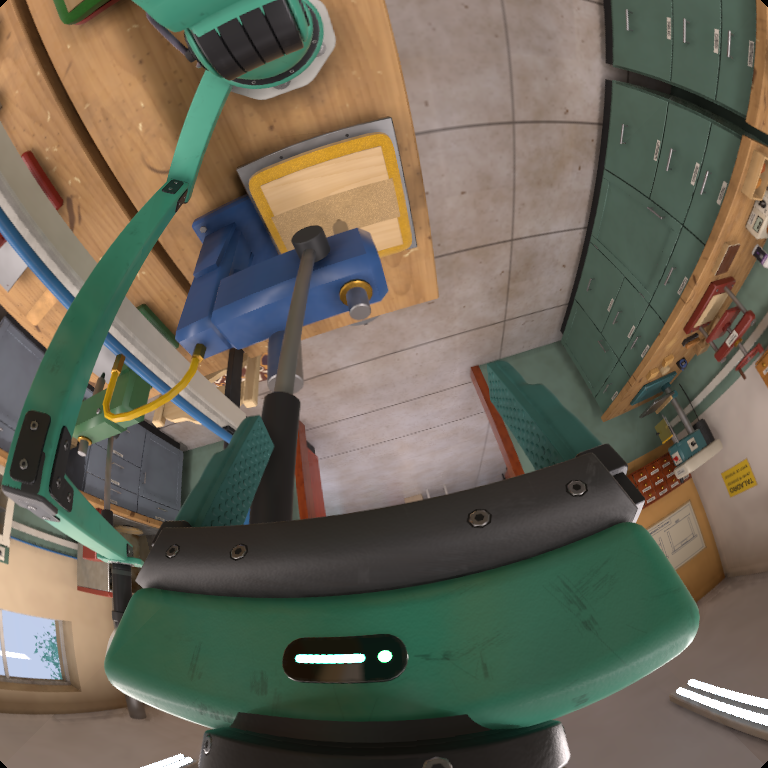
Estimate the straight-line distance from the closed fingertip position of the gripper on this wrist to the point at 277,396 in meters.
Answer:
0.082

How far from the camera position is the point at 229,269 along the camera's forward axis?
1.289ft

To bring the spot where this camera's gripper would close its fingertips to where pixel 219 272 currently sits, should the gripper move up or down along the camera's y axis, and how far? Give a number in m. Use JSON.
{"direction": "up", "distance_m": 0.161}

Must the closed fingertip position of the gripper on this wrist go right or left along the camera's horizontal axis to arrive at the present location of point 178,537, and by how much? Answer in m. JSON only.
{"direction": "left", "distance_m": 0.047}

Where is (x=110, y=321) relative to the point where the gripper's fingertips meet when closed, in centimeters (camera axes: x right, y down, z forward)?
(-21.6, -6.2, 4.1)

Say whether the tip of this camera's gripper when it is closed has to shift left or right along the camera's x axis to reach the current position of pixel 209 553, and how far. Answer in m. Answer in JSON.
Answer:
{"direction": "left", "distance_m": 0.035}

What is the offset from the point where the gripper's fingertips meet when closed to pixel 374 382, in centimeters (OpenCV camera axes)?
(-6.8, -2.3, 231.4)

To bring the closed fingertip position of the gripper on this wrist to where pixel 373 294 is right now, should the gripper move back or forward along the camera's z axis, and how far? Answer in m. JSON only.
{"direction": "forward", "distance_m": 0.192}

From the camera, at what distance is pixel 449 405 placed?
303.2 centimetres

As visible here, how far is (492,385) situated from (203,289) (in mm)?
384

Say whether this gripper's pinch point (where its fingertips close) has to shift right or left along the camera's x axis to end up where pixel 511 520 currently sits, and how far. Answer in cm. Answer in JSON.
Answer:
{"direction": "right", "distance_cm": 2.8}

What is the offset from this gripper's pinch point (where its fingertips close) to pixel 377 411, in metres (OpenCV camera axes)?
(-0.052, 0.230, 2.683)

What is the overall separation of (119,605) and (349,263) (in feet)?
1.634

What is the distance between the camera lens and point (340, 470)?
12.552 ft

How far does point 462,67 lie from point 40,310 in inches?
62.85

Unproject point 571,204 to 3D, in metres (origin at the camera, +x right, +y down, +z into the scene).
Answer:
(1.068, -1.023, 1.434)

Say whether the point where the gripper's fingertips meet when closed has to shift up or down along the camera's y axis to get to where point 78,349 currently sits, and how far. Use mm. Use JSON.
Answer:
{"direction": "up", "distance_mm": 34}

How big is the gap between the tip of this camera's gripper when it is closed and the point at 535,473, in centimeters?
9.8

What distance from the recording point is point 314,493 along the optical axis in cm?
272.2

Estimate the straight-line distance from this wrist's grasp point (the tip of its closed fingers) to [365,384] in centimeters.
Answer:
231.5
